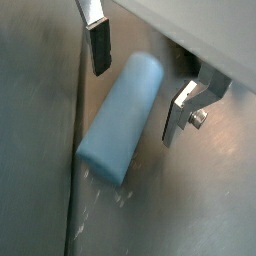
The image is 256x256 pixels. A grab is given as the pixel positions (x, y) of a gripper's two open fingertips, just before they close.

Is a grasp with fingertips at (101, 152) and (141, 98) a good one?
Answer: No

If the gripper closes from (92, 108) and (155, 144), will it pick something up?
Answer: Yes

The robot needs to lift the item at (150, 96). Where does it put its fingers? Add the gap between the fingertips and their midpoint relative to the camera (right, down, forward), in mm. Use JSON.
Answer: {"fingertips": [[98, 103], [156, 134]], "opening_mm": 64, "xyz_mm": [1, -7, 156]}

